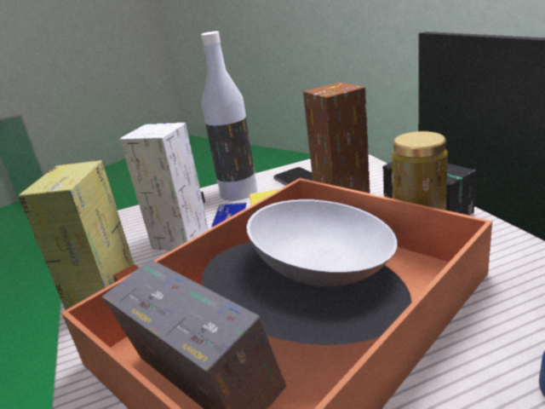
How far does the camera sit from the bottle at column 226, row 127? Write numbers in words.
Eight hundred thirteen millimetres

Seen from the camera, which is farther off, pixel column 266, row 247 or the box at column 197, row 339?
Pixel column 266, row 247

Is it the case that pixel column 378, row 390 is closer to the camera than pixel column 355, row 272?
Yes

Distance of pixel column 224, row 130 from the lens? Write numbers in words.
Eight hundred fifteen millimetres

